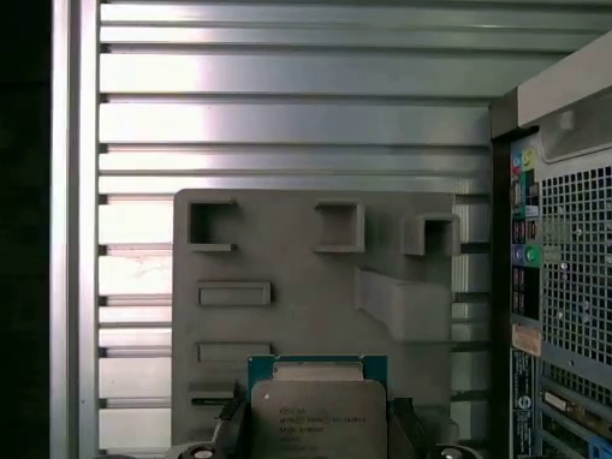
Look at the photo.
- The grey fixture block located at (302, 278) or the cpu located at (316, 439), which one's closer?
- the cpu
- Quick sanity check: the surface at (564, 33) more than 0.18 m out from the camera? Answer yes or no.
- yes
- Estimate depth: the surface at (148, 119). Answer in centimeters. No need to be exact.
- 37 cm
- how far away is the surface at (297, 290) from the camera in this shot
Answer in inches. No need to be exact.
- 15 in
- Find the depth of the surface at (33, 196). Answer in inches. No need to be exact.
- 46 in
